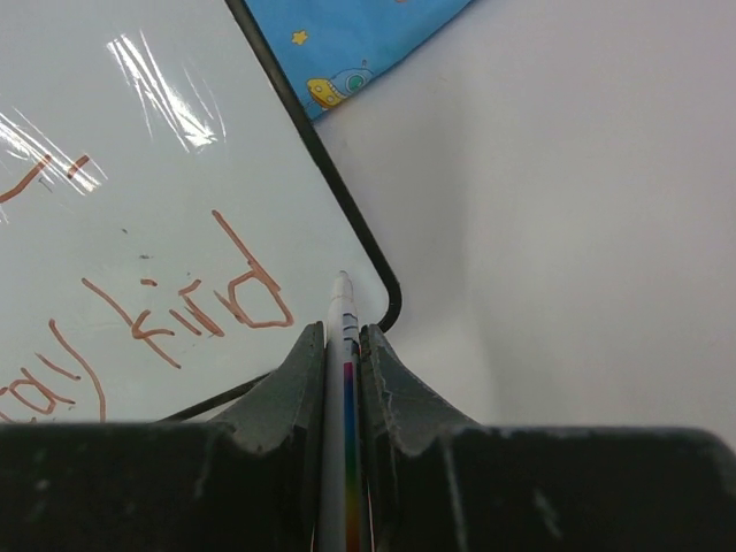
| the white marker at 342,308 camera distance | 15.7 centimeters |
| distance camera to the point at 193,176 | 19.2 centimeters |
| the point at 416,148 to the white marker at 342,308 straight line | 17.7 centimeters |
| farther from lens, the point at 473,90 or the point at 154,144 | The point at 473,90 |
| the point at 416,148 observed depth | 30.5 centimeters |
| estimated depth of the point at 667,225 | 23.6 centimeters |
